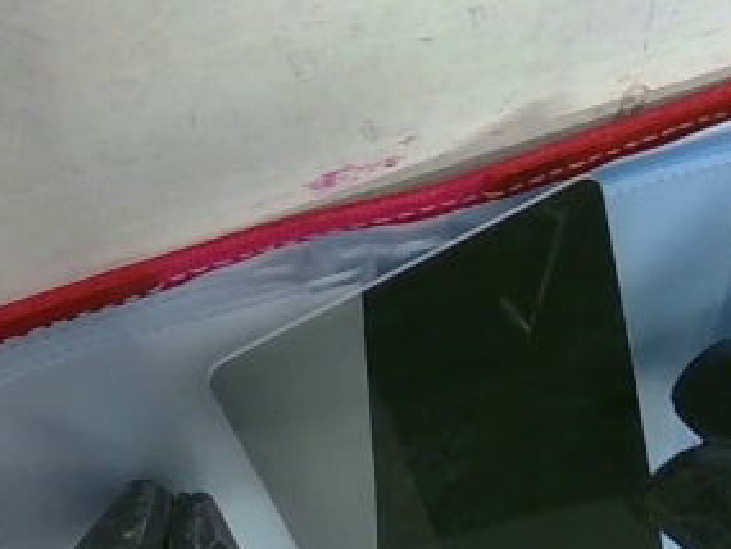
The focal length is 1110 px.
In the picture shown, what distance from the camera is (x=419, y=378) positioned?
0.151 meters

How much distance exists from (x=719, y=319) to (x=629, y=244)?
2.8cm

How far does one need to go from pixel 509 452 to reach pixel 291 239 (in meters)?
0.051

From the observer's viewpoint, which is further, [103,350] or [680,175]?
[680,175]

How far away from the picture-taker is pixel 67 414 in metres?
0.132

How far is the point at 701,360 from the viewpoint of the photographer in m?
0.170

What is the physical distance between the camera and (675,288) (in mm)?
171

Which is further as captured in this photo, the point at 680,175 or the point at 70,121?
the point at 680,175

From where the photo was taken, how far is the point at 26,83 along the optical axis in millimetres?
113

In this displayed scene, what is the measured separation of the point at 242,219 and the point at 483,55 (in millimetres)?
35

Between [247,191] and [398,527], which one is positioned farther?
[398,527]

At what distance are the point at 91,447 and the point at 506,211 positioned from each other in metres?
0.061

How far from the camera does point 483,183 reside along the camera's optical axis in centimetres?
14.8

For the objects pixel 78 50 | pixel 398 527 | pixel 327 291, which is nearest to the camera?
pixel 78 50

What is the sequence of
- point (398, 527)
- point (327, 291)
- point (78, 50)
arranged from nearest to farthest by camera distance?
1. point (78, 50)
2. point (327, 291)
3. point (398, 527)

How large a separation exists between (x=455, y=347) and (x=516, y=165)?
0.025 meters

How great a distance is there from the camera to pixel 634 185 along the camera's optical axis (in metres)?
0.156

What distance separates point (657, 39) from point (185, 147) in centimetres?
6.5

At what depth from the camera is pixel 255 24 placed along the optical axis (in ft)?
0.402

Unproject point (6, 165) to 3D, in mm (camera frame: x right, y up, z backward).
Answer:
(-38, 12, -116)

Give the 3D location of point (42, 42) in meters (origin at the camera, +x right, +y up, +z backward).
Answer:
(-0.033, 0.023, -0.112)

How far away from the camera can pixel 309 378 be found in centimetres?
14.3

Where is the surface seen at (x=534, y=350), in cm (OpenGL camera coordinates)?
(2.3, -1.1, -15.8)
